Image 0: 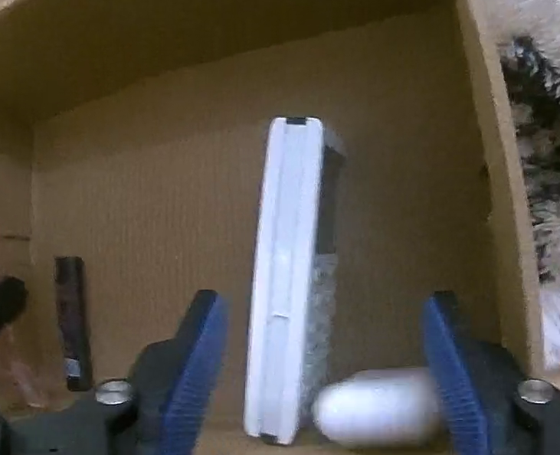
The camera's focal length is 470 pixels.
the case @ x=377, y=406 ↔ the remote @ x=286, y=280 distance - 5 centimetres
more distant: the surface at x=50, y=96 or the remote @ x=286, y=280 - The surface at x=50, y=96
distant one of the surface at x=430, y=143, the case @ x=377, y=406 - The surface at x=430, y=143
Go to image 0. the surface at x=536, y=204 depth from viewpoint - 16 centimetres
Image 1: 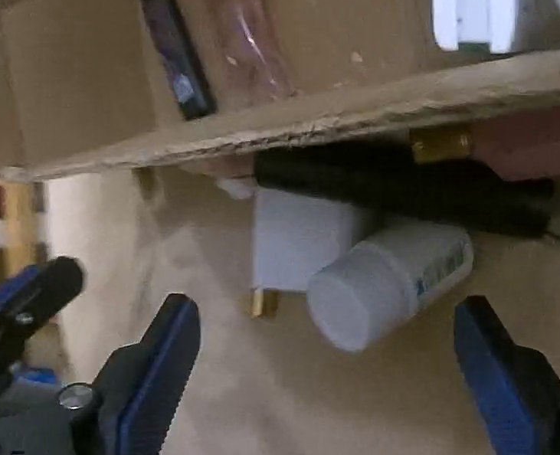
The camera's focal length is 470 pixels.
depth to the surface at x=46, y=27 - 20 centimetres
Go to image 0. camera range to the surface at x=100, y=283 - 26 centimetres
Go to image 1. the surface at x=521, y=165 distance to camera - 11 centimetres
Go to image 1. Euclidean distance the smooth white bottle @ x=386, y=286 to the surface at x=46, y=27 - 20 centimetres
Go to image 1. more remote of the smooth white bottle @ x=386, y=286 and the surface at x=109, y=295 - The surface at x=109, y=295
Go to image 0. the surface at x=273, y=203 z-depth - 17 centimetres
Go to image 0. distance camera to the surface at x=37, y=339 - 28 centimetres
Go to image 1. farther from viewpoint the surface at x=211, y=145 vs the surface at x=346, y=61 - The surface at x=346, y=61
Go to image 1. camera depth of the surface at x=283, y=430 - 19 centimetres
